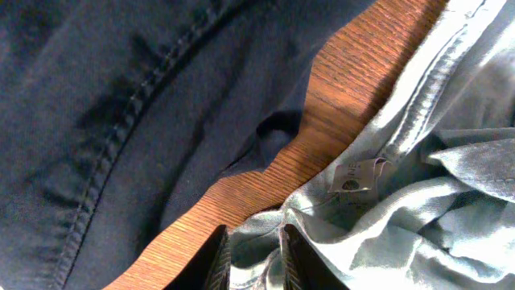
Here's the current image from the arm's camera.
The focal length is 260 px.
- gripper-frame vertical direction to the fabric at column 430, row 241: Down.
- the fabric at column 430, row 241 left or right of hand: Right.
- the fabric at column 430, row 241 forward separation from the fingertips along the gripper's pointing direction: 2 centimetres.
